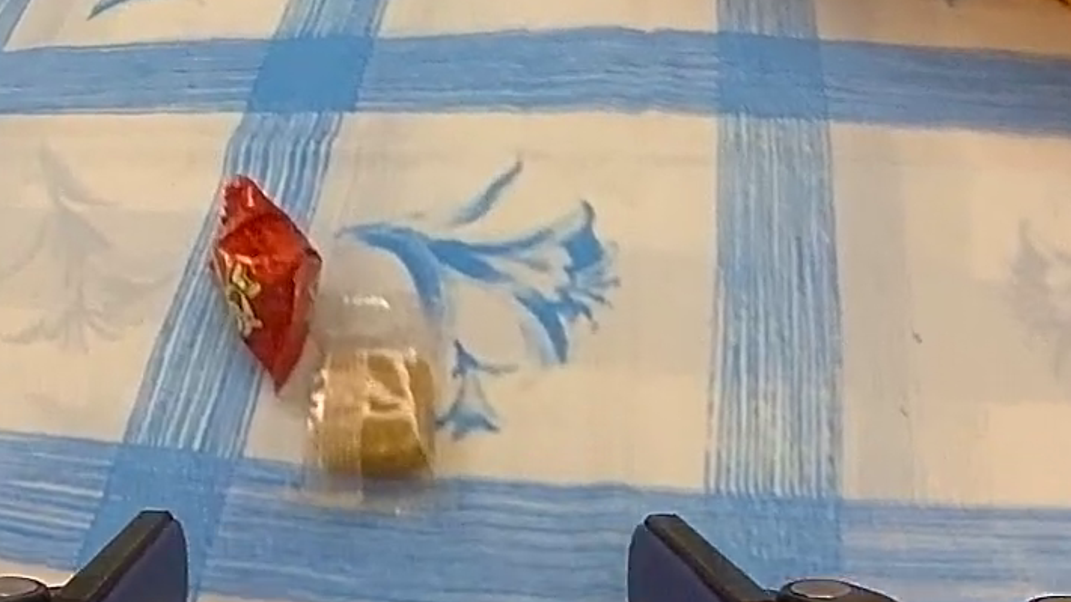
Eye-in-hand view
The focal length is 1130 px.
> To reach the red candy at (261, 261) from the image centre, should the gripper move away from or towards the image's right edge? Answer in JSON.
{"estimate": "away from"}
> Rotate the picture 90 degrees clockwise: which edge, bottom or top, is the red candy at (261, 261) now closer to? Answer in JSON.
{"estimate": "top"}
